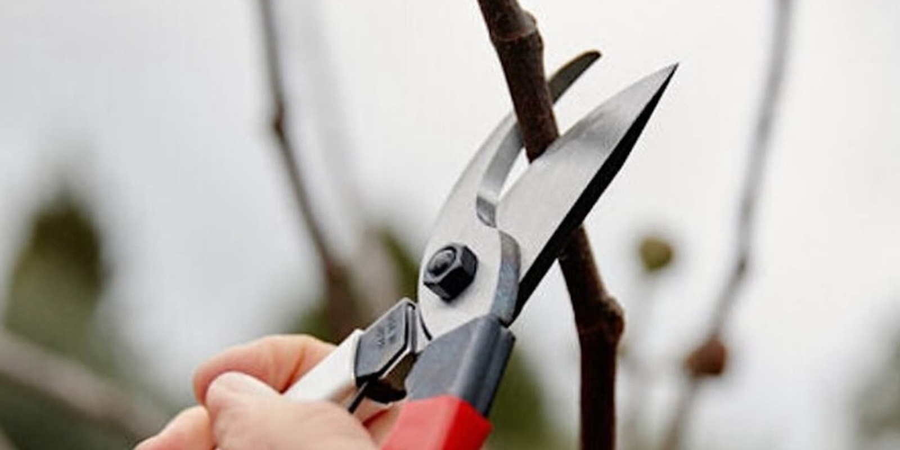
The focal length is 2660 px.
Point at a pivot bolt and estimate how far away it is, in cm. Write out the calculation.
Location: (450, 271)
Edge pixels: (432, 291), (470, 250)
Size in the image = sqrt((470 - 432)^2 + (291 - 250)^2) = 56 px
Real size ≈ 1.4 cm
Depth = focal length * real size / size in the image = 2660 * 1.4 / 56 = 66.5 cm
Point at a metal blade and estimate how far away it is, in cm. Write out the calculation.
Location: (574, 176)
Edge pixels: (517, 308), (673, 65)
Size in the image = sqrt((673 - 517)^2 + (308 - 65)^2) = 289 px
Real size ≈ 7.0 cm
Depth = focal length * real size / size in the image = 2660 * 7.0 / 289 = 64.4 cm
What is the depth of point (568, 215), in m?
0.640
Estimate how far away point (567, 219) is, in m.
0.639
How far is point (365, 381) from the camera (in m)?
0.671
